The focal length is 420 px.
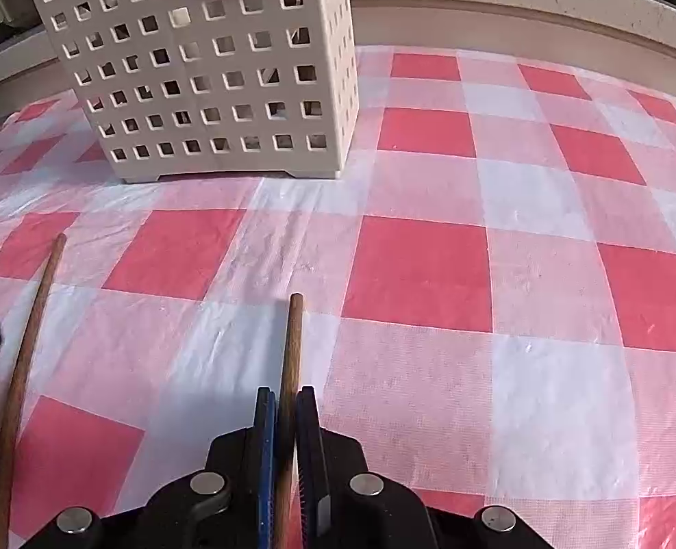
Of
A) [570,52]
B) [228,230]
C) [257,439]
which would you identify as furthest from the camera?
[570,52]

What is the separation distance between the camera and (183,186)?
0.729 feet

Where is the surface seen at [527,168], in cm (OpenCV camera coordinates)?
(10.5, -5.9, 21.1)

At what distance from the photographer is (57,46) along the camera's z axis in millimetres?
161

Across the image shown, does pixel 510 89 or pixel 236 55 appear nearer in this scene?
pixel 236 55

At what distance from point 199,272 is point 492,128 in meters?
0.193

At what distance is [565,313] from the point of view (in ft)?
0.484

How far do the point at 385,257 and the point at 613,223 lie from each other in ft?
0.399

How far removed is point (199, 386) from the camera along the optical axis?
13.8 cm

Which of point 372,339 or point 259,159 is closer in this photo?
point 372,339

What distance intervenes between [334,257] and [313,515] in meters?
0.116

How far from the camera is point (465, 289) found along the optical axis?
0.159 metres

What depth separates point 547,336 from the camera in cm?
14.1

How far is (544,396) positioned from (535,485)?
31mm

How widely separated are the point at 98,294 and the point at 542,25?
39.9cm

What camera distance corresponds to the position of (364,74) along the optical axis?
311 mm

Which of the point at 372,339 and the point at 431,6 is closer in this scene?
the point at 372,339

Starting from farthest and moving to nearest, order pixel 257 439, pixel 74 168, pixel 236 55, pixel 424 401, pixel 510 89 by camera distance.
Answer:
pixel 510 89 > pixel 74 168 > pixel 236 55 > pixel 424 401 > pixel 257 439

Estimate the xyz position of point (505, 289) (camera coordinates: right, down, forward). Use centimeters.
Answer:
(6.6, 0.5, 15.7)

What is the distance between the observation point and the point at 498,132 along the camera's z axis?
23.9cm

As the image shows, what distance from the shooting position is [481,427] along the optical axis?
122 mm

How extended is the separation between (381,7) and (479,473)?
36.2cm

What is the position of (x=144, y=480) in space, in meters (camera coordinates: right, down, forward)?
(-0.061, 0.067, 0.114)
